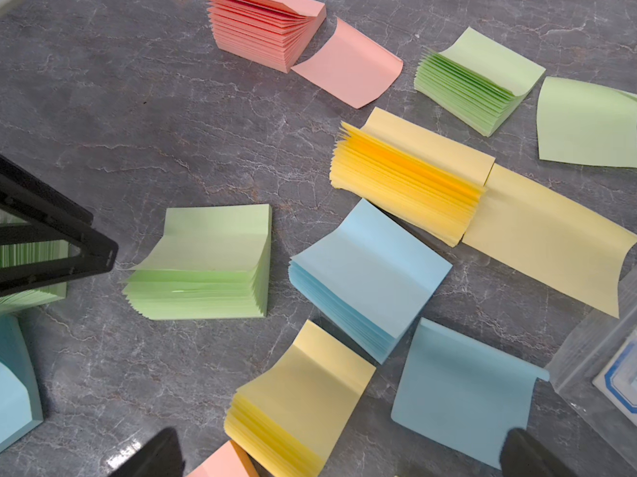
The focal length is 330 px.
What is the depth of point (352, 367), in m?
0.205
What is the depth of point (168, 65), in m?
0.323
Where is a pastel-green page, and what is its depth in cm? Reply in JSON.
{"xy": [587, 122], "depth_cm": 26.8}
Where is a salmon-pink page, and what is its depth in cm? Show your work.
Location: (347, 63)
Opposite edges: (321, 47), (385, 90)
Apparent size = sqrt((385 - 321)^2 + (90 - 47)^2) = 77 px
Real size ≈ 7.5 cm
Distance = focal length * real size / apparent size = 330 * 7.5 / 77 = 32.1 cm
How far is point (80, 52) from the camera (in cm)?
33.6
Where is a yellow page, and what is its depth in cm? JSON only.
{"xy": [545, 232], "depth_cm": 23.5}
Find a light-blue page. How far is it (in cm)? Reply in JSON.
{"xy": [459, 407], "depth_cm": 19.8}
